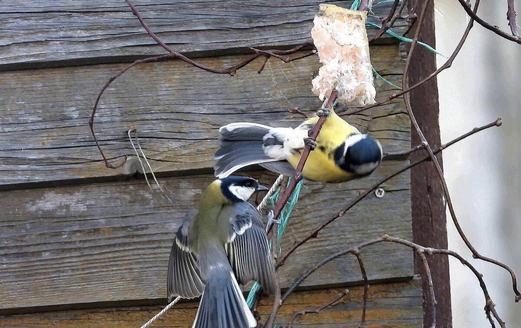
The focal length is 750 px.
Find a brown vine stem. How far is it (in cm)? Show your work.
Pixel: (375, 186)
Edges: (275, 266), (499, 117)
Size in the image = √((499 − 275)² + (266 − 117)²) = 269 px
Actual size ≈ 20.5 cm
Distance = focal length × actual size / size in the image = 750 × 20.5 / 269 = 57.2 cm
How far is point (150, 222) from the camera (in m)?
0.688
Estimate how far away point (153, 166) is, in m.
0.686
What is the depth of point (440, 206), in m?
0.706
